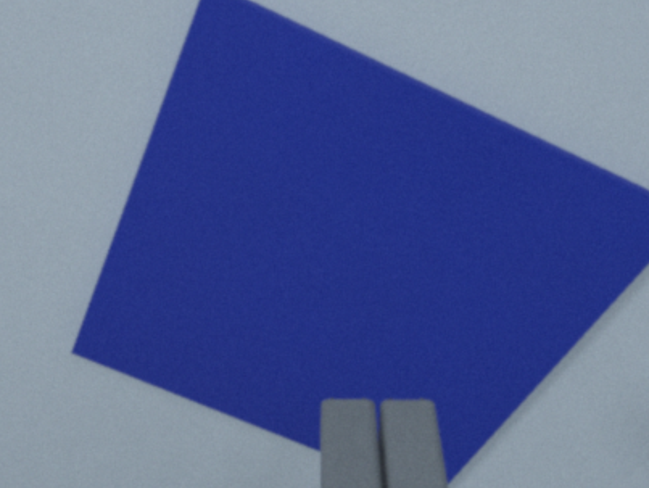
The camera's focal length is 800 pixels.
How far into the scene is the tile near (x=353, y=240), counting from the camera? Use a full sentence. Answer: From the lens, the tile near (x=353, y=240) is about 17.8 cm away.
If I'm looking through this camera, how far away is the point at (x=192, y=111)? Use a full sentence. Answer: Along the camera's viewing axis, the point at (x=192, y=111) is 16.4 cm out.
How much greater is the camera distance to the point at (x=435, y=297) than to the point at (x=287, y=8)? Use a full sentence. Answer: In this image, the point at (x=435, y=297) is behind the point at (x=287, y=8) by roughly 3.3 cm.
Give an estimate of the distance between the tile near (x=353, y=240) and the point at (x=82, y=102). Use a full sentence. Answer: In the real scene, the tile near (x=353, y=240) and the point at (x=82, y=102) are separated by 6.5 cm, point to point.
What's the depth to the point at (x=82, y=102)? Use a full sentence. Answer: From the lens, the point at (x=82, y=102) is about 16.9 cm away.
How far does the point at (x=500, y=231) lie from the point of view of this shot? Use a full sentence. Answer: From the lens, the point at (x=500, y=231) is about 17.2 cm away.
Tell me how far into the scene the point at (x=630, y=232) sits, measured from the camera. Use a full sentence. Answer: The camera sees the point at (x=630, y=232) at a depth of 16.9 cm.
